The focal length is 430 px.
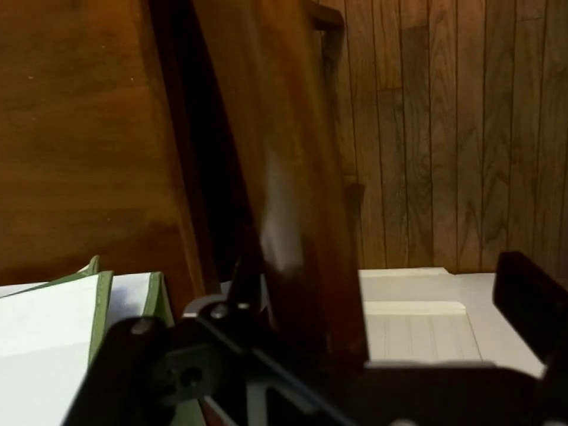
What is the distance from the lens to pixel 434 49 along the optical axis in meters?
0.90

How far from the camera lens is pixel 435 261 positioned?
1.04 metres

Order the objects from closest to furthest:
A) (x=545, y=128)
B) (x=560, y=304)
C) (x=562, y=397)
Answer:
(x=562, y=397) → (x=560, y=304) → (x=545, y=128)

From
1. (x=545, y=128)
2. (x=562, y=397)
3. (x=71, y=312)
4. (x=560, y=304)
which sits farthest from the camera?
(x=545, y=128)

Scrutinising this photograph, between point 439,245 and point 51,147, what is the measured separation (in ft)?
2.97

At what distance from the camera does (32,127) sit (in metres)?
0.31

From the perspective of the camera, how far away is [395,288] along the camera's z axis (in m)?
0.97

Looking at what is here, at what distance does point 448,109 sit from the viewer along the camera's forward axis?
0.93 m

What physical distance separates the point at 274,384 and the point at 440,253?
1.02 m

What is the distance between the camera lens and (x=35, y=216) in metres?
0.33

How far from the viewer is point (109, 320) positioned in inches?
10.45

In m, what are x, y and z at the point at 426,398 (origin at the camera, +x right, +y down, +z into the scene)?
(0.028, 0.036, 0.084)

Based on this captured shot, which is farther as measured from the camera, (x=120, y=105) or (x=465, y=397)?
(x=120, y=105)

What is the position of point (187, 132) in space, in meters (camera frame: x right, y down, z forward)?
(-0.064, -0.053, 0.289)

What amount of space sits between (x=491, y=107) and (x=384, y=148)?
0.24 meters

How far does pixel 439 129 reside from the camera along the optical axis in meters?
0.95

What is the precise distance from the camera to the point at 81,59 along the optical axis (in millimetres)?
280

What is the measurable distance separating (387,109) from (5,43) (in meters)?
0.79

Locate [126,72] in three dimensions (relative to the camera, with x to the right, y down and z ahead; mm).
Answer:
(-96, -86, 270)

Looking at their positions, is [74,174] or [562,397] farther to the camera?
[74,174]

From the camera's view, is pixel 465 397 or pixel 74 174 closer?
pixel 465 397

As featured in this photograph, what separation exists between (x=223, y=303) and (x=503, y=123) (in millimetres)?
959

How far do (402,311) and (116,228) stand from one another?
696 millimetres
